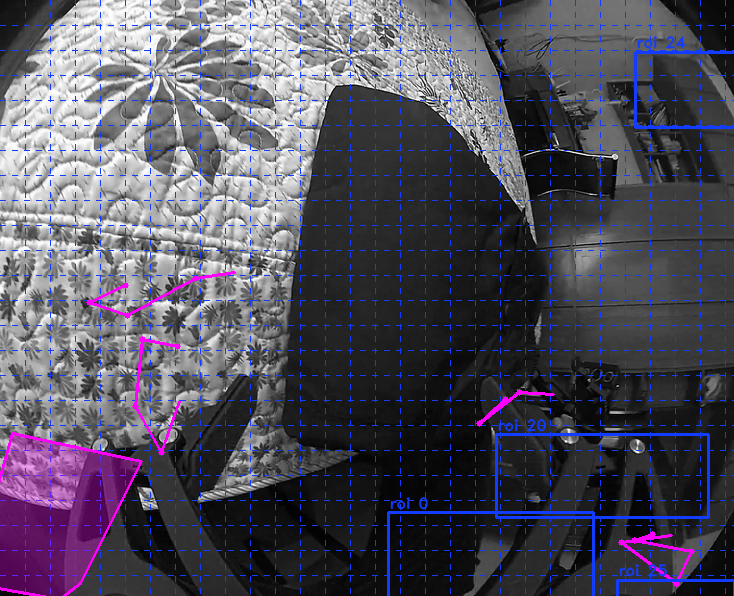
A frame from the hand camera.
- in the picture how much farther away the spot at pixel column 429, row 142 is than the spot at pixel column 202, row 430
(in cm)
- Around 10 centimetres.
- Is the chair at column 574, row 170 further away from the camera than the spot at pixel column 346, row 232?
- Yes.
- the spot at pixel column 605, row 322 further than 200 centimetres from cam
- No.
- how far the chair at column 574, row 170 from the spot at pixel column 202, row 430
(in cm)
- Around 179 centimetres.
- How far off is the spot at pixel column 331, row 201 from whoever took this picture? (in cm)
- Around 16 centimetres.
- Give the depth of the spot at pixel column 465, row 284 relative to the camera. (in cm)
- Around 17 centimetres.
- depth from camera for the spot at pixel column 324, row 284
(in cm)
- Around 15 centimetres.
